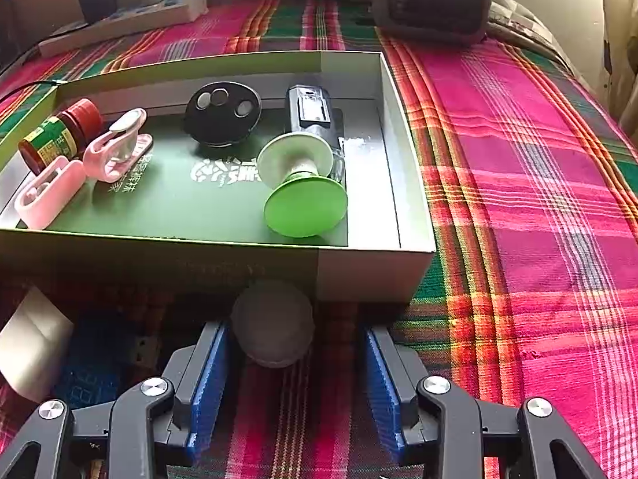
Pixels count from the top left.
Sweeping a vertical line from the image's left edge toward its right, would it reach the pale round cap @ (273,324) before the red jar?
a. yes
b. no
Answer: b. no
Suppose the green suction cup is pushed on its right side, camera view. Does it slide toward the red jar?
a. yes
b. no
Answer: a. yes
If this photo were converted to a disparity image with closer points shown lighter, which would be lighter, the pale round cap @ (273,324) or the black disc?
a. the black disc
b. the pale round cap
Answer: b. the pale round cap
Someone directly behind the camera, looking where it looks, wants to face the black disc. Should they turn left or right?
a. right
b. left
Answer: b. left
Would the pale round cap @ (273,324) need a longer hook than the red jar to pull it in to the camera?
a. no
b. yes
Answer: a. no
If the black disc gets towed away from the middle of the image, which side goes first, right or left?
a. right
b. left
Answer: b. left
